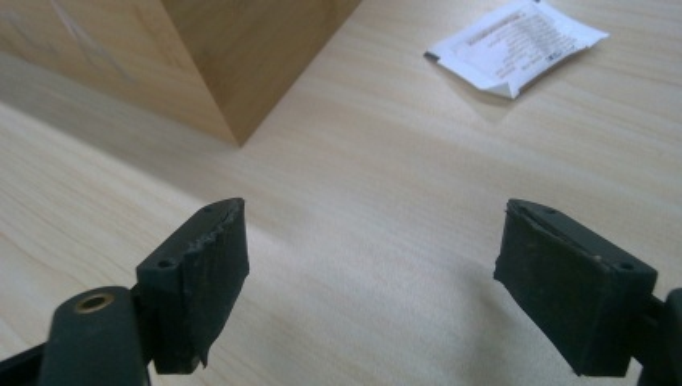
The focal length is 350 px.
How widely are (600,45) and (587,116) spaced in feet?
0.157

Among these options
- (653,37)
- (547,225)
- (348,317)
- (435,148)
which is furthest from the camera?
(653,37)

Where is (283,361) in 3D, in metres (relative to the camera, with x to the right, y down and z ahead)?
(-0.018, 0.053, 0.109)

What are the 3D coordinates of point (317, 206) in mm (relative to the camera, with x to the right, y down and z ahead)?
(-9, 5, 135)

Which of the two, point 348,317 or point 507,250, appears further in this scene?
point 348,317

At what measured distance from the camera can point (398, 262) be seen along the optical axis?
4.79 inches

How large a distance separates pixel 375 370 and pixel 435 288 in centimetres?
3.2

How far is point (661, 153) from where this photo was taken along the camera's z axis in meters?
0.134

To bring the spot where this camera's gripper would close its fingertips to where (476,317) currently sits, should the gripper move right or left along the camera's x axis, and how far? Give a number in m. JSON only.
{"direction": "right", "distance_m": 0.035}

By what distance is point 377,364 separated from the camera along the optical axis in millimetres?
107

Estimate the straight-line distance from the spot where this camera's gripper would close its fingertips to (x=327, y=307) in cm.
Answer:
3.5

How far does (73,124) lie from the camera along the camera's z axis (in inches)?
6.71

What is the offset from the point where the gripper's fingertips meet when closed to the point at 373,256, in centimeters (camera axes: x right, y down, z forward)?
(0.3, 1.6, 1.1)

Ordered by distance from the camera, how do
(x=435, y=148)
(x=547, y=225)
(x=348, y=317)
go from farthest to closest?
(x=435, y=148) > (x=348, y=317) > (x=547, y=225)

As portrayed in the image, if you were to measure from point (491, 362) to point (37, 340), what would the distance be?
0.151 meters

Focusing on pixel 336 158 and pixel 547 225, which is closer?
pixel 547 225

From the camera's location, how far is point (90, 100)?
0.178m

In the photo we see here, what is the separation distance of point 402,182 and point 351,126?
3.6 centimetres

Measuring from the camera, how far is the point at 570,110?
0.148 metres

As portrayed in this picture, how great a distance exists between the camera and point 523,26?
0.550ft

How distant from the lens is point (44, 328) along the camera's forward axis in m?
0.122

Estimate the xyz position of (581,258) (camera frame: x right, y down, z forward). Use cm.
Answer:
(4.6, 1.2, 6.6)

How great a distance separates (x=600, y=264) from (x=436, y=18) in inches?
6.41

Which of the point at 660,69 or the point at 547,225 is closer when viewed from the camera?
the point at 547,225

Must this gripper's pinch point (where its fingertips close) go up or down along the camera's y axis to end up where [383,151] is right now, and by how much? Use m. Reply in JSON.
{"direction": "up", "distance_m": 0.024}

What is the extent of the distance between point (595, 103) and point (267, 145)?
0.142 meters

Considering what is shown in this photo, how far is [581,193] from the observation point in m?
0.129
